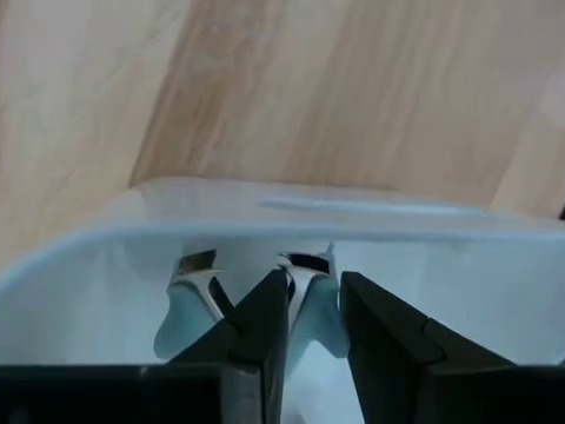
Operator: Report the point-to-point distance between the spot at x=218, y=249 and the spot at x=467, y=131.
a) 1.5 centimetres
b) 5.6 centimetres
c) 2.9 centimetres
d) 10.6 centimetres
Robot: d
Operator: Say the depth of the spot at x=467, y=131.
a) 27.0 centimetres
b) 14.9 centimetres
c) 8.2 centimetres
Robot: b
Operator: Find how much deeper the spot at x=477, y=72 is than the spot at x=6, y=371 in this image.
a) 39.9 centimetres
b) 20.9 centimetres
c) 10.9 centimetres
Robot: c
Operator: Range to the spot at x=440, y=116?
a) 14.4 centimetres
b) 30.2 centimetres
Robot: a
